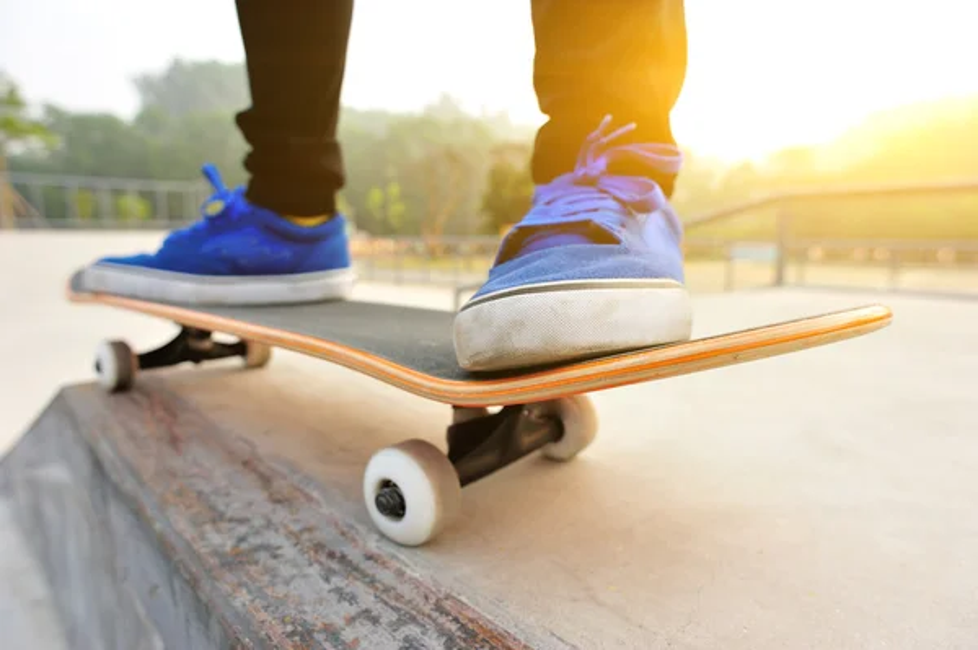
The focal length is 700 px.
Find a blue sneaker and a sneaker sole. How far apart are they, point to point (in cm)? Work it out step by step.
Blue sneaker: pixel (233, 259), depth ≈ 77.9 cm
Sneaker sole: pixel (219, 287), depth ≈ 77.7 cm
Offset across the image ≈ 3.5 cm
Depth offset = 77.9 − 77.7 = 0.2 cm
Distance = √(offset across the image² + depth offset²) = √(3.5² + 0.2²) = 3.5 cm
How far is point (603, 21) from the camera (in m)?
0.49
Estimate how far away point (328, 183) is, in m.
0.81
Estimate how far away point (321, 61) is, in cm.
74.8
